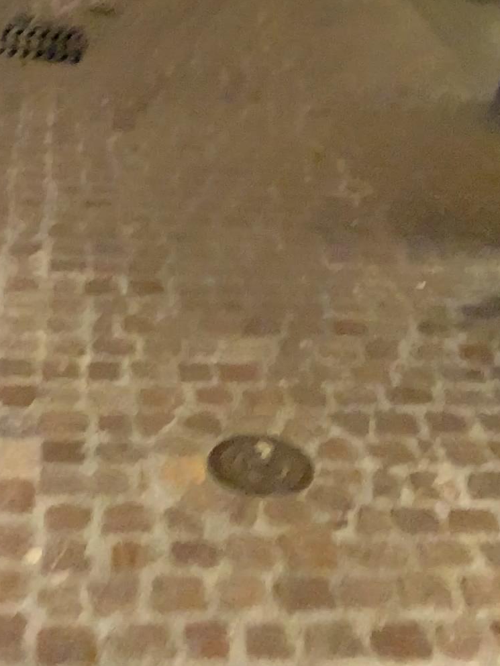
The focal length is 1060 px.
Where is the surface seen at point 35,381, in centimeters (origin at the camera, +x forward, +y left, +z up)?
(223, 46, -10)

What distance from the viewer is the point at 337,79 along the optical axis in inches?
178

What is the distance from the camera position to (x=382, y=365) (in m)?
2.45

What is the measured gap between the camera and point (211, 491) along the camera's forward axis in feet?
6.45

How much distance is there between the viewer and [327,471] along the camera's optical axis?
6.78 ft

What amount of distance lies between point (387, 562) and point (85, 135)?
2.22 metres

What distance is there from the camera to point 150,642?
5.28ft

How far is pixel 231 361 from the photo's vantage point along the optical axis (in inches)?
94.1

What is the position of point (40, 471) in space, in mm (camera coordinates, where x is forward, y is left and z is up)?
(1962, 391, -259)

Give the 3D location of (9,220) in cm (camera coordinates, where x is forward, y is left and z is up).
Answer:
(292, 67, 31)

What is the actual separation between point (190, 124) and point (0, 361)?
1776mm

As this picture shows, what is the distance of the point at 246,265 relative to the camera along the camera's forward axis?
2.82m

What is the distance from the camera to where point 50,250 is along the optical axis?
2.78 metres

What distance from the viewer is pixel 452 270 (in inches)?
116
